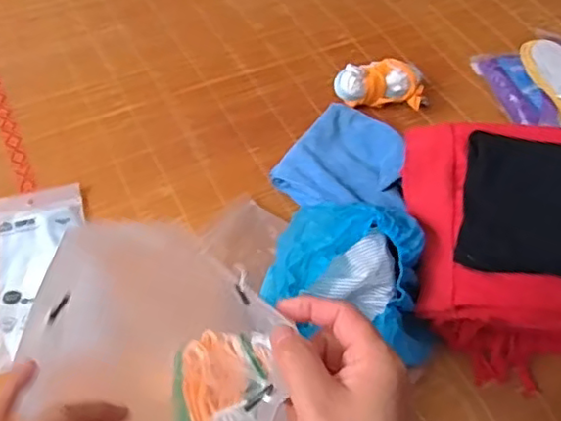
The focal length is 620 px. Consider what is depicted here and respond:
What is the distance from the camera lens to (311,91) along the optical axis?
2.947 feet

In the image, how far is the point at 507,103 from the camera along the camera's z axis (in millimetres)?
905

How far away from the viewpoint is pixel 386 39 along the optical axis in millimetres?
994

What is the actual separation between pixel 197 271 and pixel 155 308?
51 mm

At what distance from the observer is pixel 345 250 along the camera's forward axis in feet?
2.028

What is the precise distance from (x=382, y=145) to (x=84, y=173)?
0.381 m

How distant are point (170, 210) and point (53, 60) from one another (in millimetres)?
339

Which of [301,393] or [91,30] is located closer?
[301,393]

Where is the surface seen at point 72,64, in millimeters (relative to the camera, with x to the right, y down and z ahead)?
(-309, -218, 906)

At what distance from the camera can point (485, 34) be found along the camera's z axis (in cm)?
104.1

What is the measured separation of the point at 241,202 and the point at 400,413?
0.453 m

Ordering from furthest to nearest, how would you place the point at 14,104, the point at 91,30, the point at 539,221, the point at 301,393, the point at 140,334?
1. the point at 91,30
2. the point at 14,104
3. the point at 539,221
4. the point at 140,334
5. the point at 301,393

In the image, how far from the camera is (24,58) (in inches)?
35.69

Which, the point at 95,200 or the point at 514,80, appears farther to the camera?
the point at 514,80

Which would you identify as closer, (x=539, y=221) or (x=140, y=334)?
(x=140, y=334)

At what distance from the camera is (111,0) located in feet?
3.337

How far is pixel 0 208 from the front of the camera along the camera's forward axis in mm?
722

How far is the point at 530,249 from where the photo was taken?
610 millimetres

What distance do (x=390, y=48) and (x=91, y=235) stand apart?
0.624 meters

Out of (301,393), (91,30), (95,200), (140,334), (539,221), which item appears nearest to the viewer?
(301,393)

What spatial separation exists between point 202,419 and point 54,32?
2.294ft

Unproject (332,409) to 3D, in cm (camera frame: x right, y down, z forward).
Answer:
(2.6, 9.9, 30.8)

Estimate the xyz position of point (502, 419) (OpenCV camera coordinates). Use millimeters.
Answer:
(231, 217, 649)
